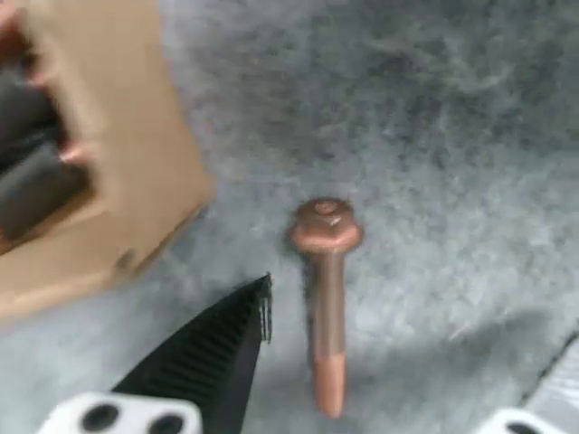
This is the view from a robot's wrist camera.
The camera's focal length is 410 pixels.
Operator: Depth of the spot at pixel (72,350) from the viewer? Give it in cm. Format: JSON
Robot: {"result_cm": 16.5}
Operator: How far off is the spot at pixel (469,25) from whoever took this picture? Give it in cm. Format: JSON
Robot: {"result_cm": 10.6}
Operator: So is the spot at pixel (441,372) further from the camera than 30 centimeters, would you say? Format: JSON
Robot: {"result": false}
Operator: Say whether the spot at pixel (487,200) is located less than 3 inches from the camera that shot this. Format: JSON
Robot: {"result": false}
